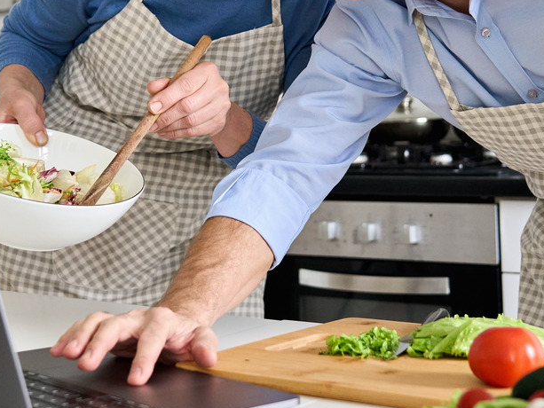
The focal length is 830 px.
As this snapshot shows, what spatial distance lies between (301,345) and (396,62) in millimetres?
479

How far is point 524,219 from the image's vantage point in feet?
6.22

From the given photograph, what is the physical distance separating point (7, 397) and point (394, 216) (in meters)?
1.56

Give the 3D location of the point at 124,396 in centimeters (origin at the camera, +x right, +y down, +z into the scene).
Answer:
(-13, 18, 76)

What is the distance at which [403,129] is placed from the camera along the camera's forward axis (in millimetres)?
2420

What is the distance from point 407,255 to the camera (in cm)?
207

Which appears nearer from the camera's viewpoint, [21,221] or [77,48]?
[21,221]

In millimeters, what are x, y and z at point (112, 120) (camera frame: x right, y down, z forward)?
(-305, -160, 1594)

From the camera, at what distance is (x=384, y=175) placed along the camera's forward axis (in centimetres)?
208

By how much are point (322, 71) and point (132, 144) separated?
0.30m

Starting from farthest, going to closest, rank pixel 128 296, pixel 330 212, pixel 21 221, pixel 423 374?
pixel 330 212 > pixel 128 296 > pixel 21 221 > pixel 423 374

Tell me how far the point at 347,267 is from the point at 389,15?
3.46 feet

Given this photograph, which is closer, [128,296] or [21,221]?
[21,221]

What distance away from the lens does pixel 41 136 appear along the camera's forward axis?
1.36 meters

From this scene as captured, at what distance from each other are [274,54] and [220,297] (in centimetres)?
58

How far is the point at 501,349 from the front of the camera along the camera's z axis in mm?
730

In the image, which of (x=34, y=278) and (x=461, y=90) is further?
(x=34, y=278)

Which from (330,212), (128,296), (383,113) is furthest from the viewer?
(330,212)

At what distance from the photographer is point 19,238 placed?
3.51ft

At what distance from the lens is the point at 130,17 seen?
1.46 meters

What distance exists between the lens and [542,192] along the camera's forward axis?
4.15 ft

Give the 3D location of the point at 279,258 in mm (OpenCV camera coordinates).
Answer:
(11, 77, 1162)

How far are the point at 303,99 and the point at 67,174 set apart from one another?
1.26 ft
